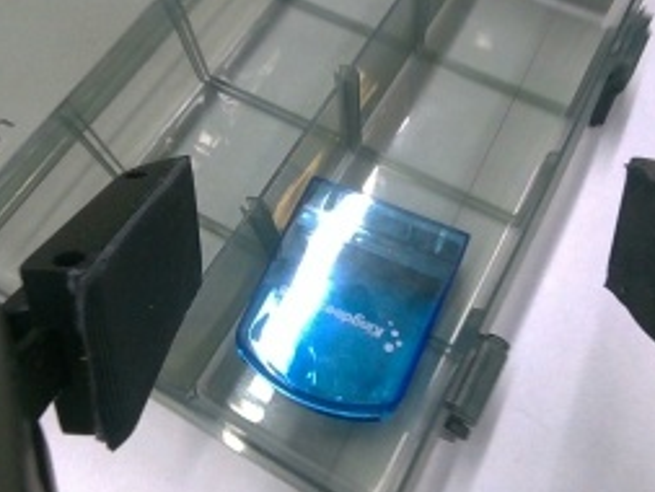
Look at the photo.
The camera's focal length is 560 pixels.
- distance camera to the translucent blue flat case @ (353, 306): 15.8 centimetres
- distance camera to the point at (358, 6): 22.0 centimetres
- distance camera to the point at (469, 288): 17.3 centimetres
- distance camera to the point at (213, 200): 19.2 centimetres
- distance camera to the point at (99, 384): 7.8 centimetres
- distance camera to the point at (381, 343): 15.3 centimetres
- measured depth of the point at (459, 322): 17.0 centimetres
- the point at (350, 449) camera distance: 15.9 centimetres
